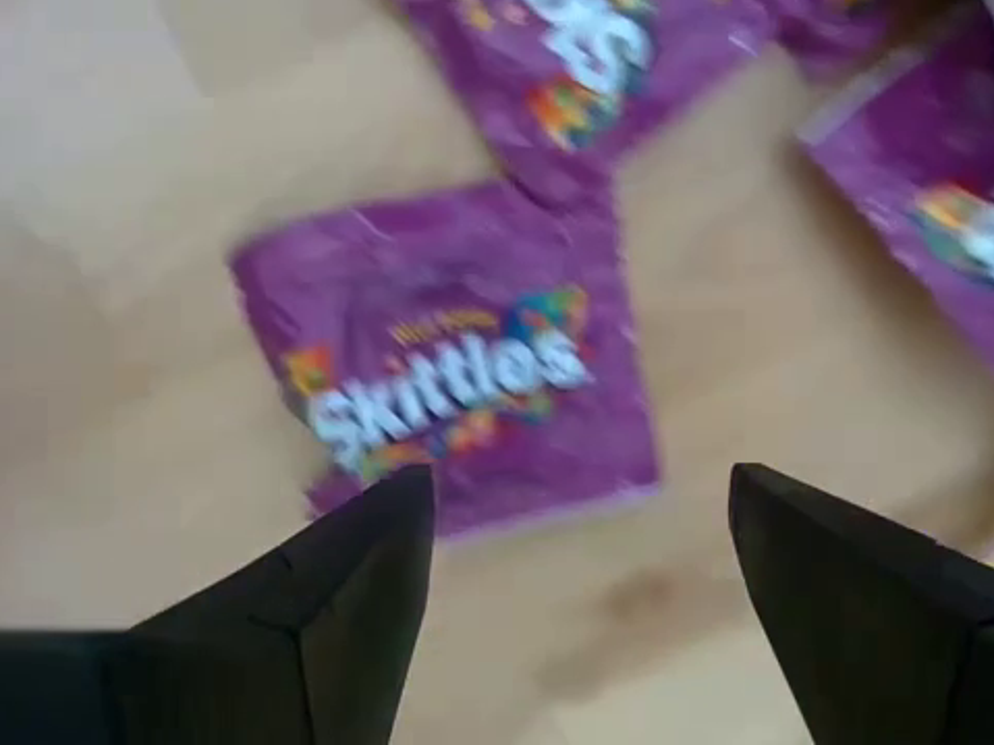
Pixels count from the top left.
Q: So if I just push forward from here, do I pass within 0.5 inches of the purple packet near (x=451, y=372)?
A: no
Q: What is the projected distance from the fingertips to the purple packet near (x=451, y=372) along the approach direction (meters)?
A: around 0.031 meters
